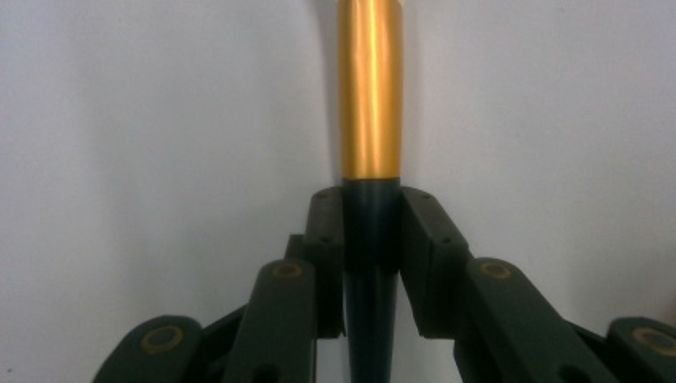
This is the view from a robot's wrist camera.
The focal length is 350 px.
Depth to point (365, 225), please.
0.085 meters

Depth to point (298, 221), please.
0.110 meters

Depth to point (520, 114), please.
0.108 meters

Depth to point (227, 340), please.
0.065 meters

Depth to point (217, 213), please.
0.109 meters

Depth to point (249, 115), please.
0.107 meters

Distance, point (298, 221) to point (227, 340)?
0.050 meters

